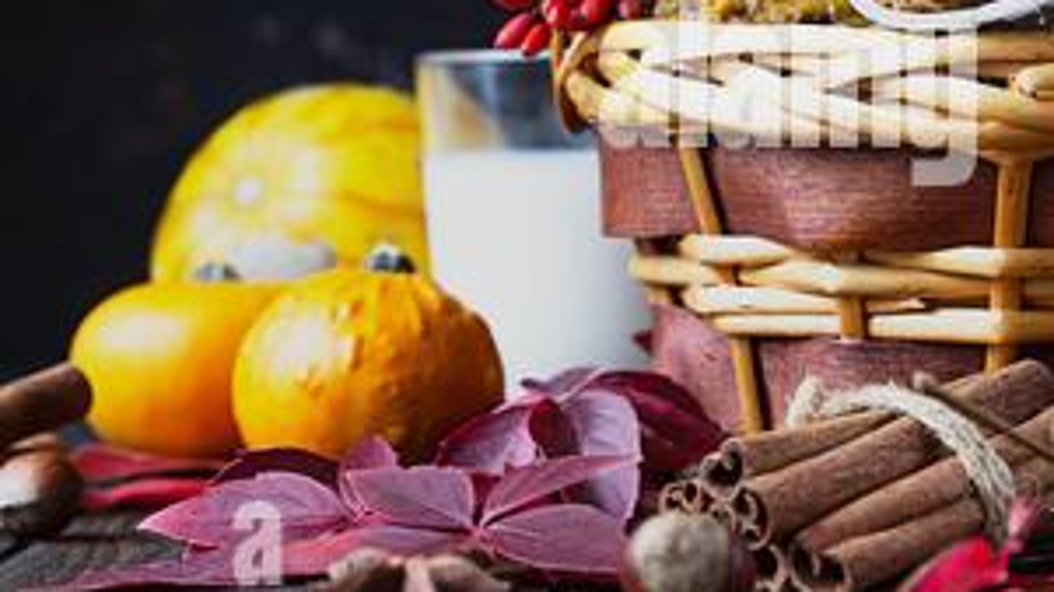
Query: Would you say the glass of milk located at (523, 218) is behind the yellow pumpkin located at (299, 180), depth-wise, from the camera's view? True or false?
Result: false
Query: camera to the cinnamon stick located at (873, 460) distance pls
Give it in m.
Result: 0.625 m
Query: Find the distance between pixel (982, 352) and the camera. Give it in m.
Result: 0.669 m
Query: Tell me how far it is between pixel (982, 352) and the glass of milk located at (523, 218). Give it in m.
Result: 0.167 m
Query: Find the depth of pixel (376, 390). Give it in m.
Result: 0.716 m
Query: Estimate the real-world distance between the cinnamon stick located at (873, 460) and the yellow pumpkin located at (299, 180). Give it in m.
Result: 0.374 m
Query: Please report the distance between the lens and pixel (999, 366). Give it in m.
Result: 0.663 m
